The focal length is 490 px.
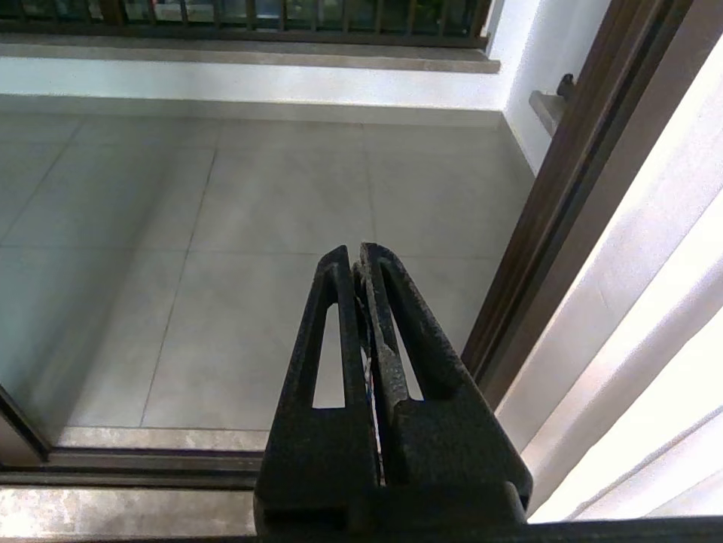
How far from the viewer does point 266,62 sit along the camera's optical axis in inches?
73.84

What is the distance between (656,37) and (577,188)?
0.154 meters

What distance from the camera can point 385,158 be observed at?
6.104ft

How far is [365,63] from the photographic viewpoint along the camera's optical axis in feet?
6.132

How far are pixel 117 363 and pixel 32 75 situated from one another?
58.48 inches

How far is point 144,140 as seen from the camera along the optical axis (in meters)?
1.828

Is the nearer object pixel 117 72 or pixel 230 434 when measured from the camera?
pixel 230 434

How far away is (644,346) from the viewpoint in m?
0.459

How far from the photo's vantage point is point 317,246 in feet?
5.018

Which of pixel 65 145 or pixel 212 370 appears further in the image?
pixel 65 145

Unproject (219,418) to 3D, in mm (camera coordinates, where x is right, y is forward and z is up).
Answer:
(-346, 1149, -355)

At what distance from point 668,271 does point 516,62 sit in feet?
5.498

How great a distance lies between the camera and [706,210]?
1.297ft

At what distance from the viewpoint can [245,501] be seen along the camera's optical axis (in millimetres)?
978

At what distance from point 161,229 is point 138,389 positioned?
1.849 feet

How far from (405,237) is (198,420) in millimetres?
844

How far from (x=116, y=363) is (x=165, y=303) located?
21.2cm

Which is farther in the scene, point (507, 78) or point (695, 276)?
point (507, 78)

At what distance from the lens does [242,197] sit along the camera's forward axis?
1.660 meters

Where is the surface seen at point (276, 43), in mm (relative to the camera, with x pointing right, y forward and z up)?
(-340, 1897, 898)

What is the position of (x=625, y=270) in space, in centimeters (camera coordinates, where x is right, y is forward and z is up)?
(24.5, 48.0, 0.1)

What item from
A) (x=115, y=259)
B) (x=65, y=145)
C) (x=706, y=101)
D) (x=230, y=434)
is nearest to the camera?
(x=706, y=101)

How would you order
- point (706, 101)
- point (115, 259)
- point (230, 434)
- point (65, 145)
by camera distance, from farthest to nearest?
point (65, 145), point (115, 259), point (230, 434), point (706, 101)
